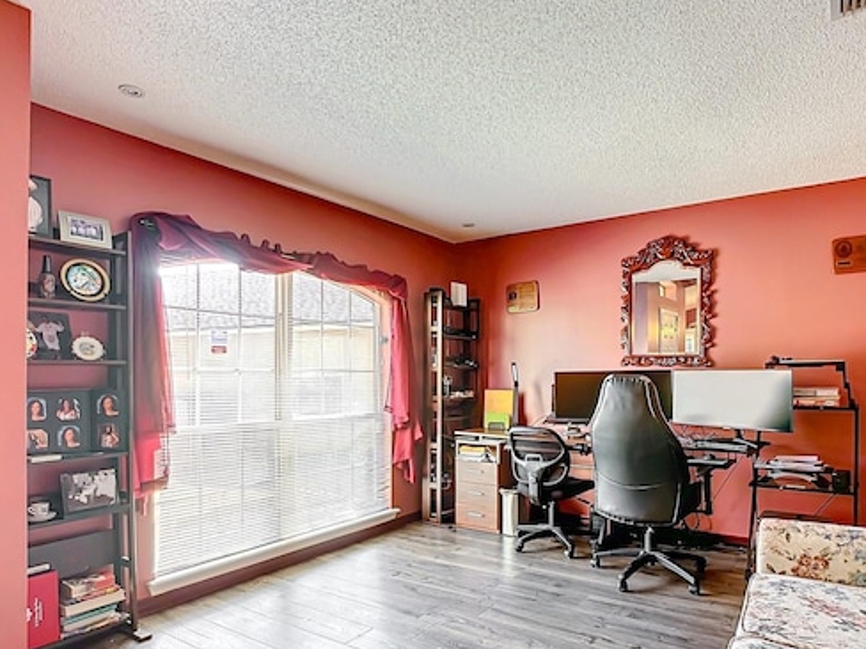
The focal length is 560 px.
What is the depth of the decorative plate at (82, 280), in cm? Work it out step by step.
Edges: (59, 280), (110, 280)
True span ~ 23.0 cm
Span in pixels = 110 - 59 = 51 px
Depth = focal length * true span / span in pixels = 560 * 23.0 / 51 = 252.5 cm
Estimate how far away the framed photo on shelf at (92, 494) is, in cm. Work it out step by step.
Edges: (60, 493), (117, 486)
True span ~ 26.2 cm
Span in pixels = sqrt((117 - 60)**2 + (493 - 486)**2) = 57 px
Depth = focal length * true span / span in pixels = 560 * 26.2 / 57 = 257.4 cm
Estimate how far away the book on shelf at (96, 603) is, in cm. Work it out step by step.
Edges: (60, 612), (124, 599)
True span ~ 29.3 cm
Span in pixels = sqrt((124 - 60)**2 + (612 - 599)**2) = 65 px
Depth = focal length * true span / span in pixels = 560 * 29.3 / 65 = 252.4 cm
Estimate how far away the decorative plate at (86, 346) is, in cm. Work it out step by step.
Edges: (71, 351), (105, 351)
True span ~ 15.6 cm
Span in pixels = 105 - 71 = 34 px
Depth = focal length * true span / span in pixels = 560 * 15.6 / 34 = 256.9 cm
